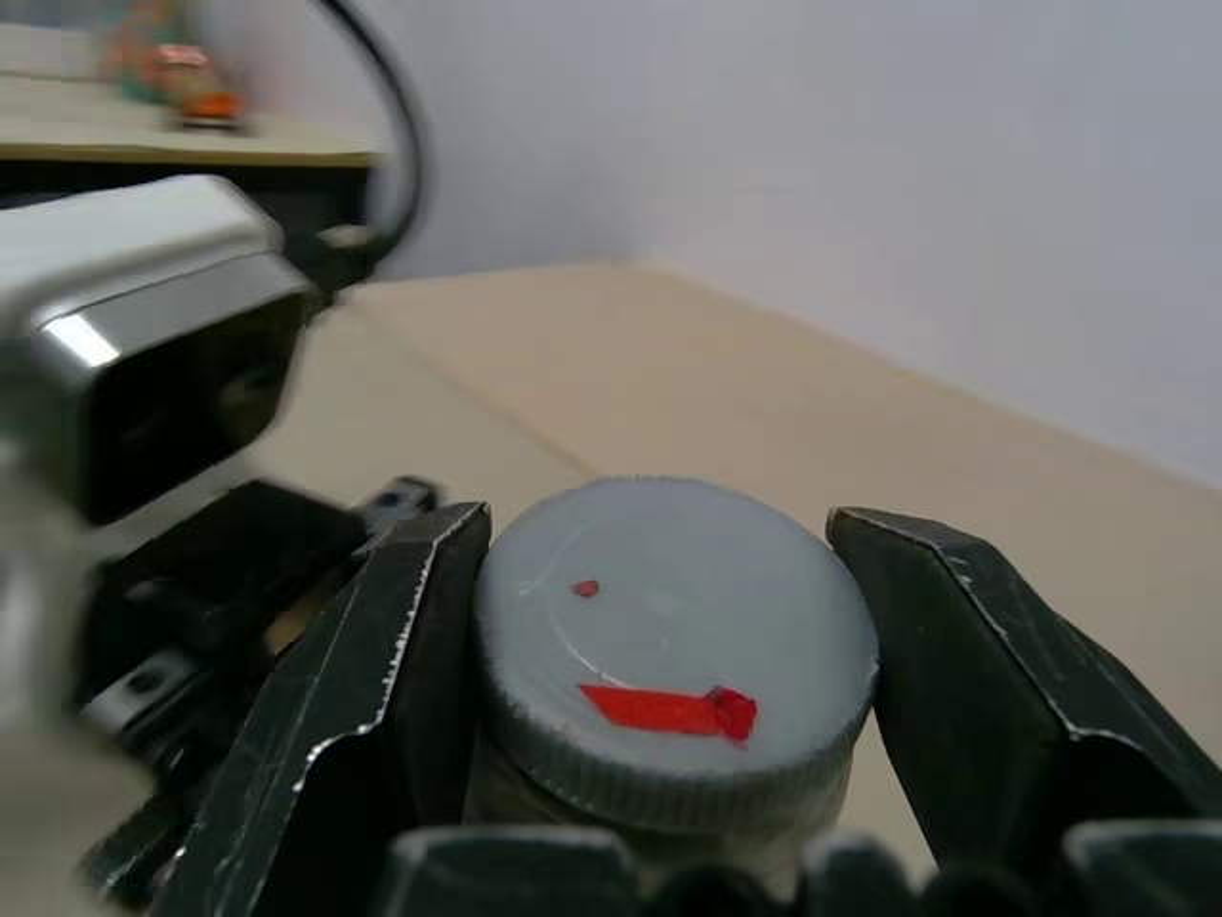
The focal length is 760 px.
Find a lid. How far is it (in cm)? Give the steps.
Pixel: (676, 639)
Endpoints: (477, 613), (862, 725)
Span in the image = √((862 - 477)² + (725 - 613)²) = 401 px
Actual span ≈ 4.2 cm
Depth = focal length · actual span / span in the image = 760 · 4.2 / 401 = 8.0 cm
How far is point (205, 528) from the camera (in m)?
0.145
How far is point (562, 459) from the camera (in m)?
0.438
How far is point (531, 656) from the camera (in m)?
0.078
